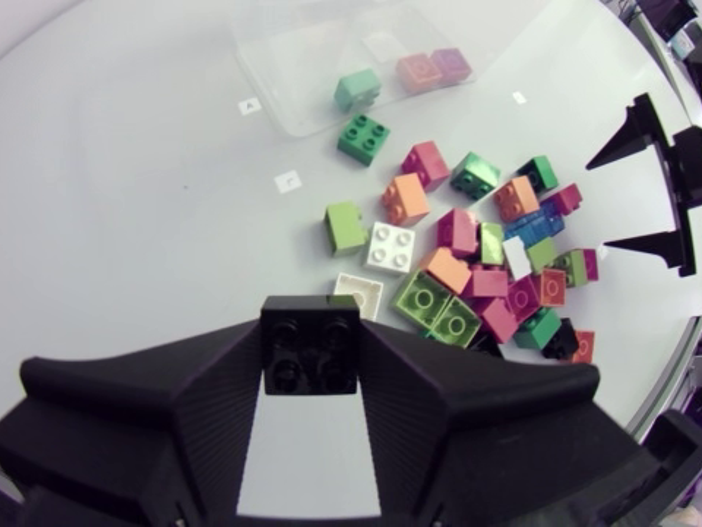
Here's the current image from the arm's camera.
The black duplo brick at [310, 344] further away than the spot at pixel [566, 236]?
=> no
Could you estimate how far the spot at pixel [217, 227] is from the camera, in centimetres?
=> It's roughly 23.8 cm from the lens.
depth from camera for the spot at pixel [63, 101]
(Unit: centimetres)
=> It's roughly 23.2 cm from the lens.
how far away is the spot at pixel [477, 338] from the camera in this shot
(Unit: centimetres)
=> 23.6 cm, roughly.
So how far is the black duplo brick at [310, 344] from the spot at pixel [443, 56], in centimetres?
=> Best guess: 24.6 cm.
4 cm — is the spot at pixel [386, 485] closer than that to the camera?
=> no
